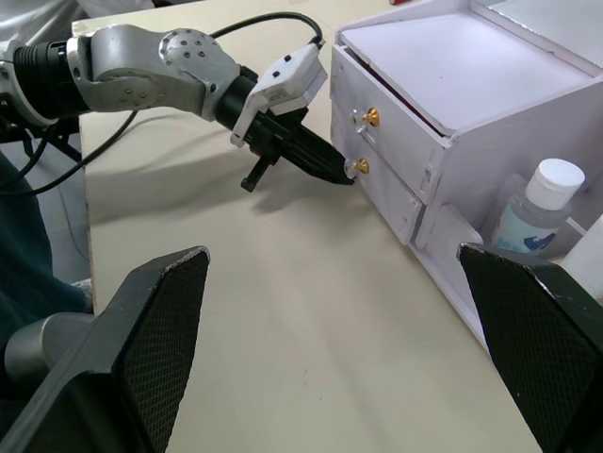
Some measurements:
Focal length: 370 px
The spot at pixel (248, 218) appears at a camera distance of 32.6 centimetres.
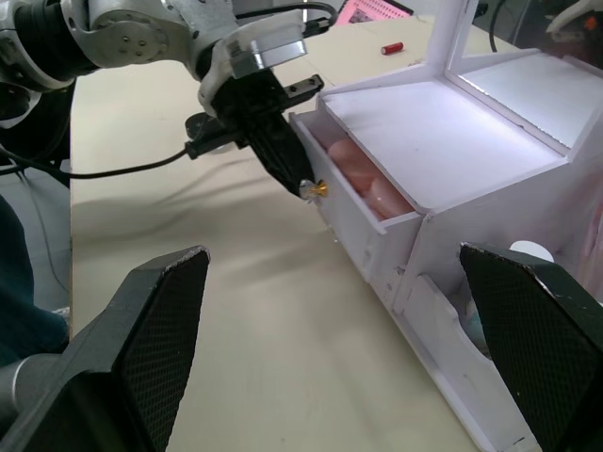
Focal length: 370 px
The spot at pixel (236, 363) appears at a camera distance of 27.1 centimetres.
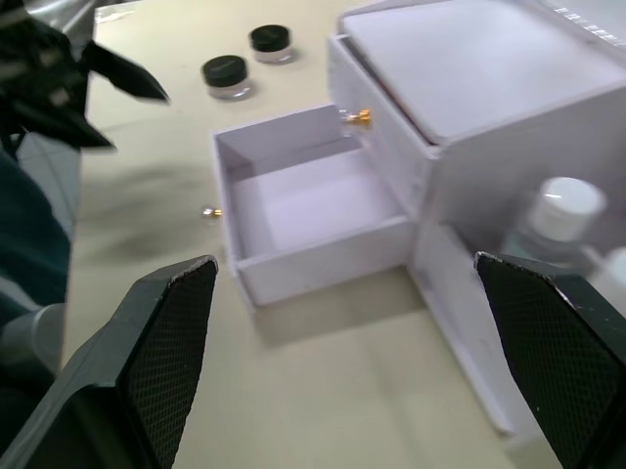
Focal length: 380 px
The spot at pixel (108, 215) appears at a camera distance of 33.3 centimetres.
